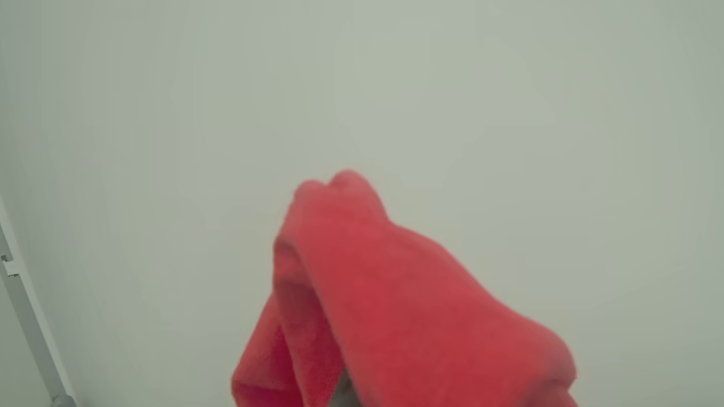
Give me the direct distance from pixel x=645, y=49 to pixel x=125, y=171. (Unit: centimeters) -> 69.5 centimetres.
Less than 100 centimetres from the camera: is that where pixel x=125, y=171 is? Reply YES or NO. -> YES.
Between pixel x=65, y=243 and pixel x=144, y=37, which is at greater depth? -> Pixel x=65, y=243.
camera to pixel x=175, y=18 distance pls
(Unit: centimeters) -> 66.2 centimetres.
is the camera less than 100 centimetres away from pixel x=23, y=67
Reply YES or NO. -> YES.
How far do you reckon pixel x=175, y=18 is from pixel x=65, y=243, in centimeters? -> 43.2 centimetres.
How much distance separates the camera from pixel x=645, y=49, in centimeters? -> 48.4 centimetres.
